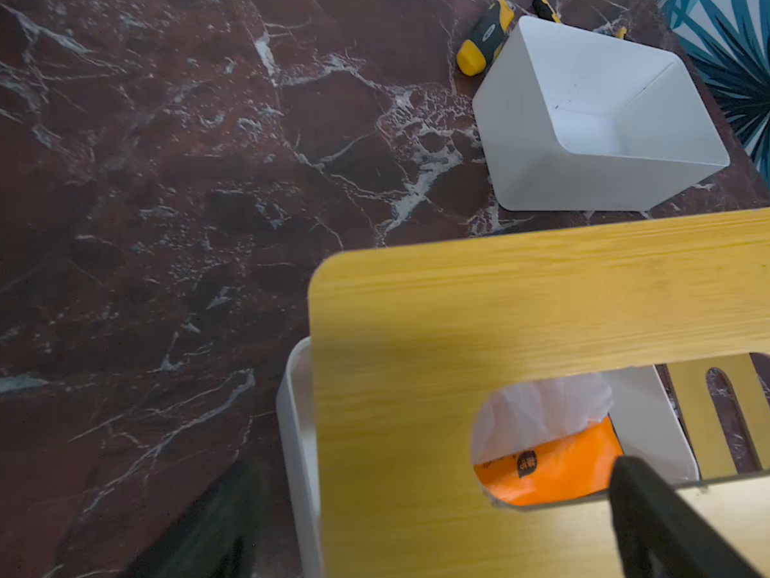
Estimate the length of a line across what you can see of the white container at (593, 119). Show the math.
Real size: about 23.3 cm
Edge pixels: (475, 113), (708, 114)
Apparent size = sqrt((708 - 475)^2 + (114 - 113)^2) = 233 px
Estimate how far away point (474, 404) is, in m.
0.14
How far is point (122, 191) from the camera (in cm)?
27.3
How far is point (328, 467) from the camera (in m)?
0.13
